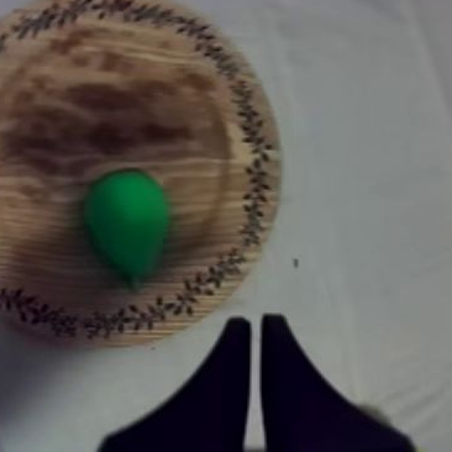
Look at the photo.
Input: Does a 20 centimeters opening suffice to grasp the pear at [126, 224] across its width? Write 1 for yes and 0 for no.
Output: 1
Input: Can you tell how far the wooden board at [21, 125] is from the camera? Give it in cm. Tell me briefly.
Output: From where the picture was taken, the wooden board at [21, 125] is about 33.9 centimeters away.
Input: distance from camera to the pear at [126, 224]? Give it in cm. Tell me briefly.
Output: The pear at [126, 224] lies at roughly 32.6 centimeters from the camera.
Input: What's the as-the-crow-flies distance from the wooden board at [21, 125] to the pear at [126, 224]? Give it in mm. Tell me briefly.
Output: The wooden board at [21, 125] and the pear at [126, 224] are 126 millimeters apart.
